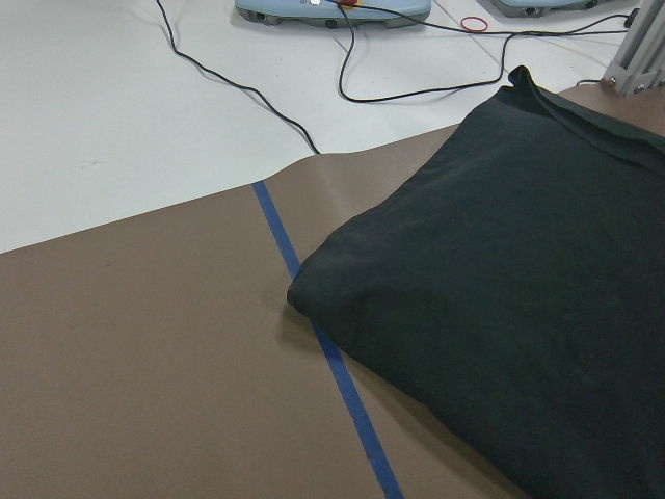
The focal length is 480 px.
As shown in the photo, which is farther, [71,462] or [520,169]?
[520,169]

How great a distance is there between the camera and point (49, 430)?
0.294m

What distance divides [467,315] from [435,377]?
0.050m

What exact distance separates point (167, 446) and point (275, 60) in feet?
1.830

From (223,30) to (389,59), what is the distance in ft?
0.840

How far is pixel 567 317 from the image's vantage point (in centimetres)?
33.6

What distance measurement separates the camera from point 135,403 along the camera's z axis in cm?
30.4

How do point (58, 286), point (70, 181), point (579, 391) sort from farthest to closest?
point (70, 181), point (58, 286), point (579, 391)

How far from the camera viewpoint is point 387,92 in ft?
2.142

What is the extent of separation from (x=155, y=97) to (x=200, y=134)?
3.98 inches

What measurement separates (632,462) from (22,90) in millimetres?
771

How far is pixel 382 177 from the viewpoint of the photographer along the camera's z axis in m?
0.421

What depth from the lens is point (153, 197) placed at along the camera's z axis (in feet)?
1.763

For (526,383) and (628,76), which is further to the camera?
(628,76)

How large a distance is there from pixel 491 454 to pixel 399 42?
614 millimetres

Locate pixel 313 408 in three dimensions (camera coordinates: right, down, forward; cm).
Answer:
(-1.2, 9.8, 30.5)

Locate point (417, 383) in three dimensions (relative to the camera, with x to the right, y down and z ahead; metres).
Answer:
(0.053, 0.083, 0.306)

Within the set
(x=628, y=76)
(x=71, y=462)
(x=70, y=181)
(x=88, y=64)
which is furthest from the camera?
(x=88, y=64)

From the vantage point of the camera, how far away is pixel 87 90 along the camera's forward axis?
64.4 cm

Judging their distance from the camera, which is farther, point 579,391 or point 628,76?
point 628,76

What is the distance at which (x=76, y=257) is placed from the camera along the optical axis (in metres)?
0.366

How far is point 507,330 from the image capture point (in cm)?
32.9

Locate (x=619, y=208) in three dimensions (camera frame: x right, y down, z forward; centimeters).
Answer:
(23.4, -3.6, 39.3)
